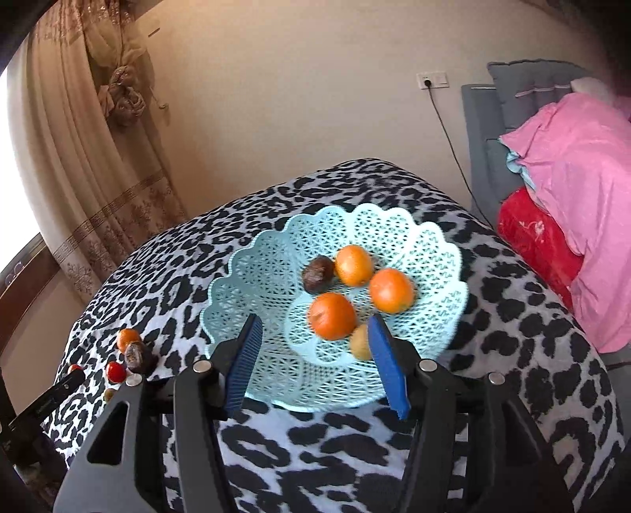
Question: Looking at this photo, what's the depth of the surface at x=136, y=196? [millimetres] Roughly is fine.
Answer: I'd estimate 890 millimetres.

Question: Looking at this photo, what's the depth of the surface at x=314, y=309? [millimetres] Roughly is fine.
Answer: I'd estimate 182 millimetres.

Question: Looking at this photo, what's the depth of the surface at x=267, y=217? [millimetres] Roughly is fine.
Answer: I'd estimate 431 millimetres.

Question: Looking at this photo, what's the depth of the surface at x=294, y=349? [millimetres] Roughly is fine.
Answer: I'd estimate 203 millimetres.

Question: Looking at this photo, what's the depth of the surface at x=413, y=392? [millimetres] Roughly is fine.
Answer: I'd estimate 66 millimetres.

